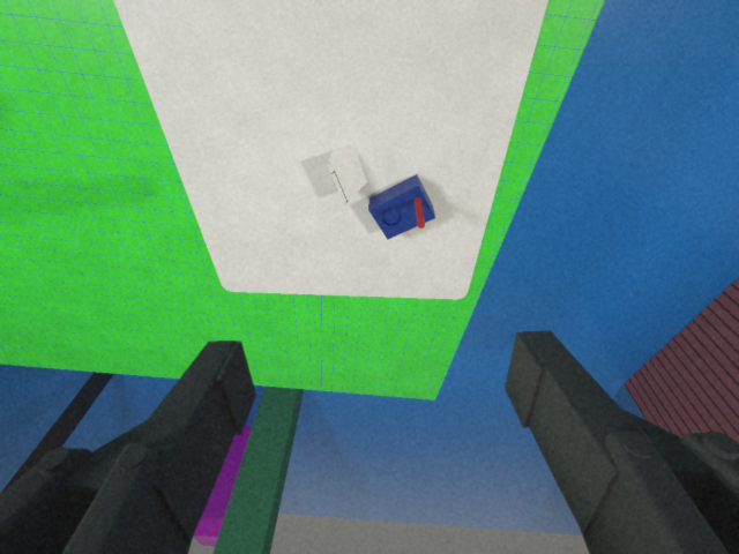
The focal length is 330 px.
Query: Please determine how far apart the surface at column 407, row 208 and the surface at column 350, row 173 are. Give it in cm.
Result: 8.0 cm
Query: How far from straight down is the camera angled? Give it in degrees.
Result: 41 deg
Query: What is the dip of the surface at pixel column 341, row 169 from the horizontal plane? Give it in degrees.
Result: 61 deg
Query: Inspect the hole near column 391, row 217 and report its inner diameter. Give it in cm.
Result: 2.5 cm
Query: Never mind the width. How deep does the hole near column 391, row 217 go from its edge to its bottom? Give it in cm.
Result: 0.5 cm
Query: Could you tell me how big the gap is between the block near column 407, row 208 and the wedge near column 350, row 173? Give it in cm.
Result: 2.1 cm
